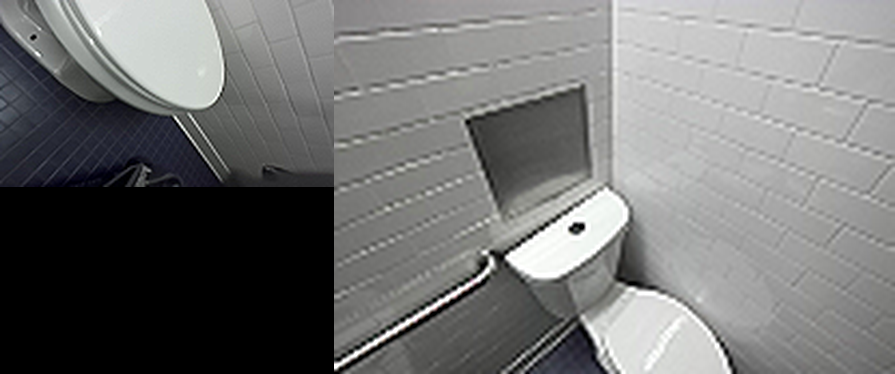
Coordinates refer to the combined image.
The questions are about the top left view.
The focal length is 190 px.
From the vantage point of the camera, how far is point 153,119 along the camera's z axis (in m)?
0.99

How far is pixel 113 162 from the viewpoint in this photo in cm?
80.6

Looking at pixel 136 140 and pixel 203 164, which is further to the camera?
pixel 203 164

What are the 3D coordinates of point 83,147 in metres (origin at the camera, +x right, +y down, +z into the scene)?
(-0.320, 0.205, 0.732)

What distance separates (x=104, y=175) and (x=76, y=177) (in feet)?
0.36

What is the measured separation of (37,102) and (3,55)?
17.5 centimetres

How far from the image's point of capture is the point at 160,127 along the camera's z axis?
3.337 feet

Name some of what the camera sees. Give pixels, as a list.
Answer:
- lid (149, 44)

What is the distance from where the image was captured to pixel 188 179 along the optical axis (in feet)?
3.63

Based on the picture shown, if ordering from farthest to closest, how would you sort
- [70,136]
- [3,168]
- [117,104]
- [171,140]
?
[171,140], [117,104], [70,136], [3,168]

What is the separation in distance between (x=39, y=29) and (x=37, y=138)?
1.204 ft

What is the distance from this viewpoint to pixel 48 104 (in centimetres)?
67.4

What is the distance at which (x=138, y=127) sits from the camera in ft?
3.03

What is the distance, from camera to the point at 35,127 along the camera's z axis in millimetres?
638

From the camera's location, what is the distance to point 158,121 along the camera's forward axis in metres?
1.01

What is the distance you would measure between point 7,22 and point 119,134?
549 millimetres

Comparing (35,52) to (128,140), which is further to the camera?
(128,140)

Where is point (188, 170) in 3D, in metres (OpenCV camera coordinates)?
(0.126, 0.453, 1.118)
